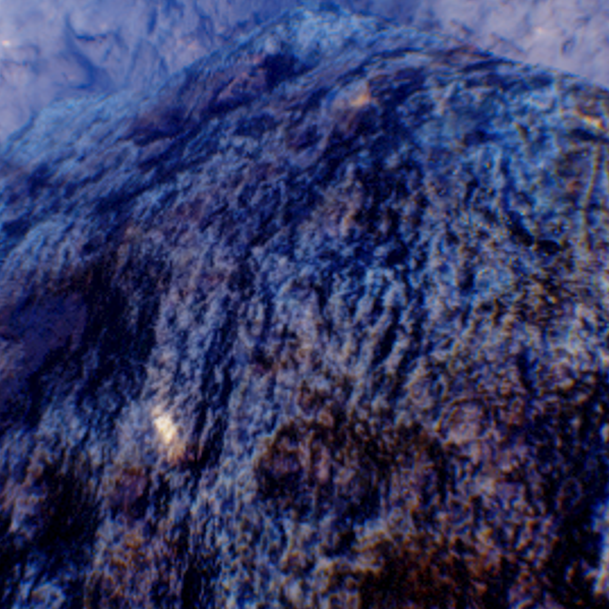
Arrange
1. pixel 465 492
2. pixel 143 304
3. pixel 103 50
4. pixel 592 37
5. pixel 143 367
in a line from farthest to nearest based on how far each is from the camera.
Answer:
pixel 103 50 → pixel 592 37 → pixel 143 304 → pixel 143 367 → pixel 465 492

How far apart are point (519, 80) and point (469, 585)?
1913 millimetres

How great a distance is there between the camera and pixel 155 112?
421 centimetres

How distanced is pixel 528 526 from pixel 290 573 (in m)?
0.64

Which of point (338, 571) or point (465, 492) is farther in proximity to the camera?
point (465, 492)

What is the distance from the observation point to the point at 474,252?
2291 millimetres

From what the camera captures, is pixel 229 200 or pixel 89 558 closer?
pixel 89 558

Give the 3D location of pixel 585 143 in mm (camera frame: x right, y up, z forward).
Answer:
(914, 536, 2565)

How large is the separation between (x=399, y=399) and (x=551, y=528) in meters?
0.50

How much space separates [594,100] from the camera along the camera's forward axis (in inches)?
108

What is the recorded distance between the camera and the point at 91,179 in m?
3.60

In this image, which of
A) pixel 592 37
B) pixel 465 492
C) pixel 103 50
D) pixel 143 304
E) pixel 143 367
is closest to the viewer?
pixel 465 492

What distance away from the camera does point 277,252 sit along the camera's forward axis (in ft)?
8.04

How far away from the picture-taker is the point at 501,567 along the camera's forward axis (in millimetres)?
1977

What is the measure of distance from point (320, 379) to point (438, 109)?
1.25 meters

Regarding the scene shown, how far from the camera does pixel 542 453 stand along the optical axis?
2.03 metres

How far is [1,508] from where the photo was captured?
213 cm

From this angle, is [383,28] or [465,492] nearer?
[465,492]

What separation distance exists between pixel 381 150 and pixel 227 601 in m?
1.62

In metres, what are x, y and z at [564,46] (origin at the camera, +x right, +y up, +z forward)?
(1.91, 1.94, 5.76)

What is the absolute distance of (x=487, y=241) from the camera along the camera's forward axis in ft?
7.59

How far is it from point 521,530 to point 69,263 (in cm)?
192

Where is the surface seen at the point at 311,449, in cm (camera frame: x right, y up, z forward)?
(1, -41, 205)
